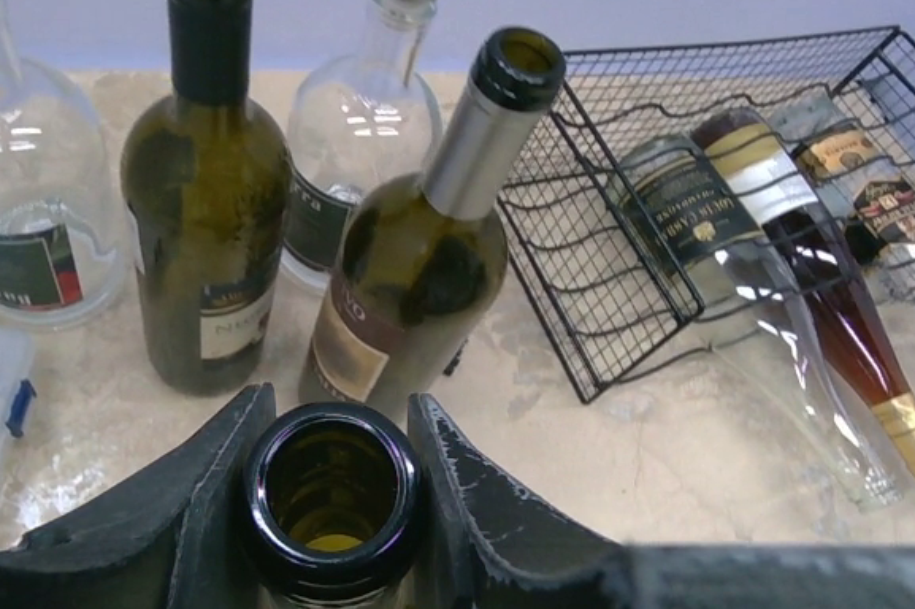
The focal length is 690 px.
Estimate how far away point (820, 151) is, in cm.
59.8
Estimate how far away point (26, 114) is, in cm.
32.0
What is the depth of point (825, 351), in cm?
53.7
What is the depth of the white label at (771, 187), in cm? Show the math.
True span ≈ 4.7 cm
Edges: (759, 162), (784, 213)
Span in the image = √((784 - 759)² + (213 - 162)²) = 57 px
Distance from the camera = focal length · true span / span in the image = 690 · 4.7 / 57 = 56.9 cm
